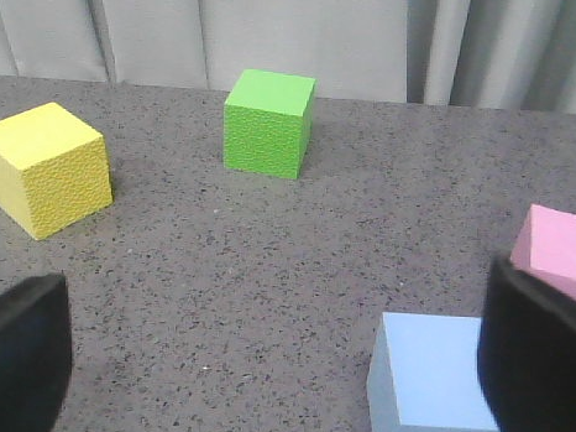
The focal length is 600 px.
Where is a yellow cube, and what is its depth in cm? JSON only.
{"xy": [43, 157], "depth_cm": 38.8}
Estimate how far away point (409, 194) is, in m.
0.47
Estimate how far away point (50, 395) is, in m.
0.09
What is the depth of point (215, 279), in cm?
39.3
